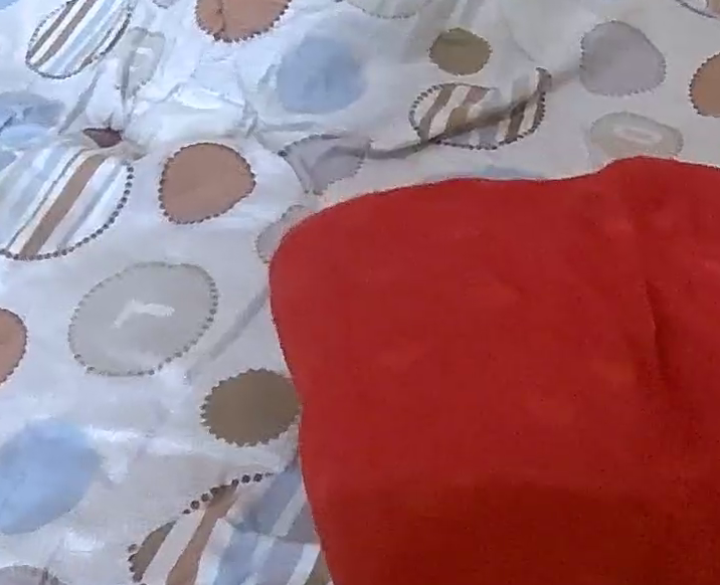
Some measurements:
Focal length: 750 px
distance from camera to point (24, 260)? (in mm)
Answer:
345 mm
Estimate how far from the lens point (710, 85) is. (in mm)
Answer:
401 mm
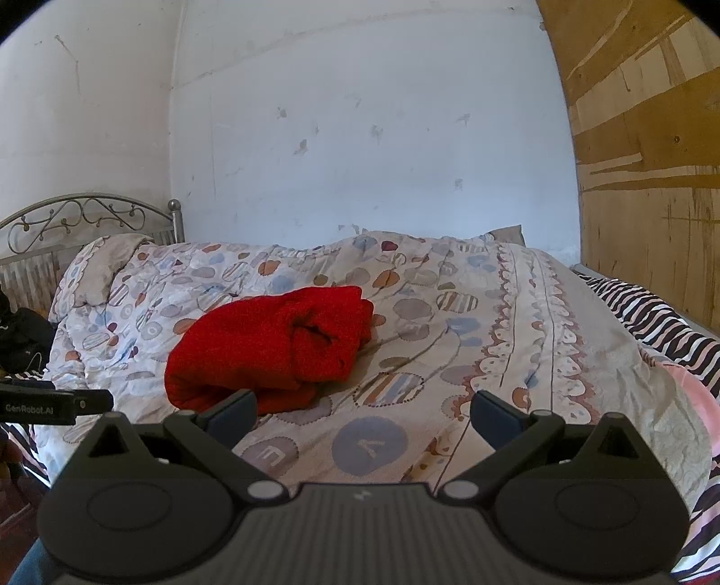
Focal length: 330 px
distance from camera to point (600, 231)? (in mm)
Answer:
1116 mm
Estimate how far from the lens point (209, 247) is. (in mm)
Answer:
970 mm
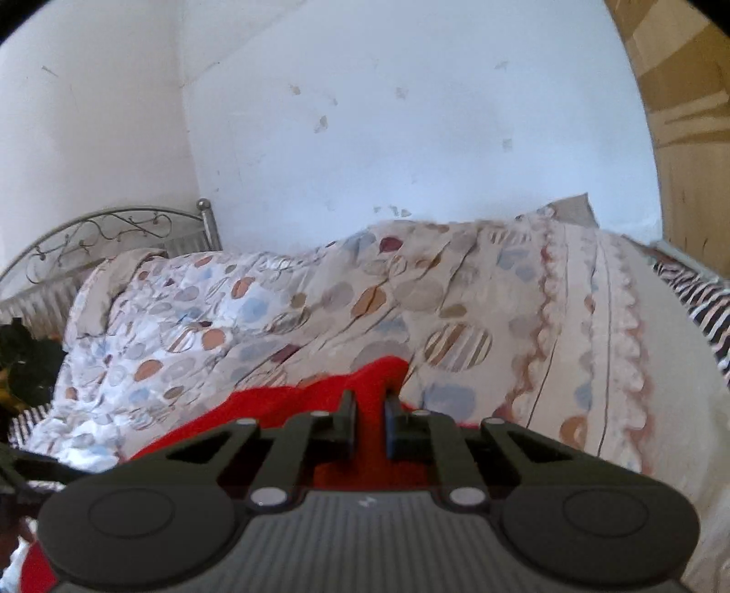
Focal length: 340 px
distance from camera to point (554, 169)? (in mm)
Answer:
1051 mm
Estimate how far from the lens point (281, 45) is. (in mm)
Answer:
1278 mm
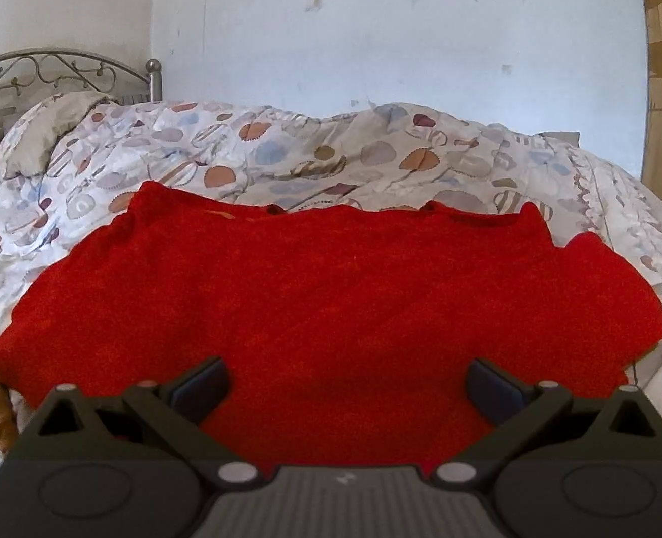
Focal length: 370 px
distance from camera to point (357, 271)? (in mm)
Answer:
236 mm
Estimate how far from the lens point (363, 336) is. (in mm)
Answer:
183 mm
